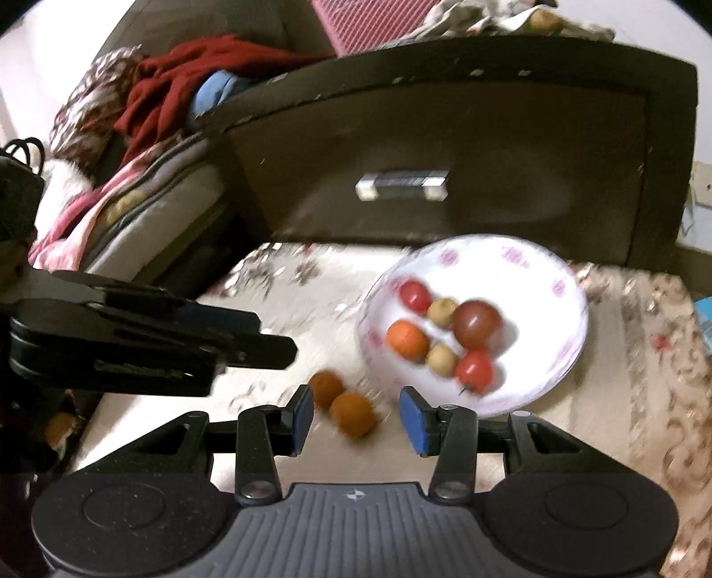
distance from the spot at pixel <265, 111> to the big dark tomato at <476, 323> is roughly 31.1 centimetres
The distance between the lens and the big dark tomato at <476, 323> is 21.9 centimetres.
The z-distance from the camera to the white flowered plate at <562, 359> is 19.0 centimetres.
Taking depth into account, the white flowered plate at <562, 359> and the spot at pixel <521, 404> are 5.0 centimetres apart.
